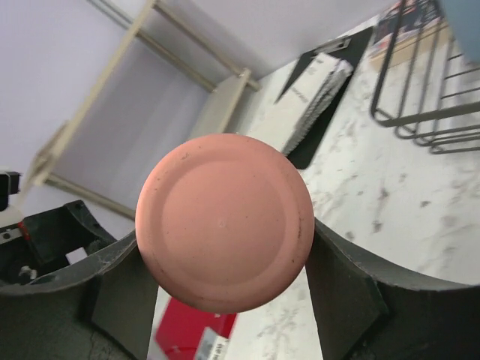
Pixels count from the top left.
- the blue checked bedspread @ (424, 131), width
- I can't see the blue checked bedspread here.
- depth of the pink cup @ (225, 221)
- Approximately 9.6 centimetres.
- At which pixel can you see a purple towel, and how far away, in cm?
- The camera can't see the purple towel from here.
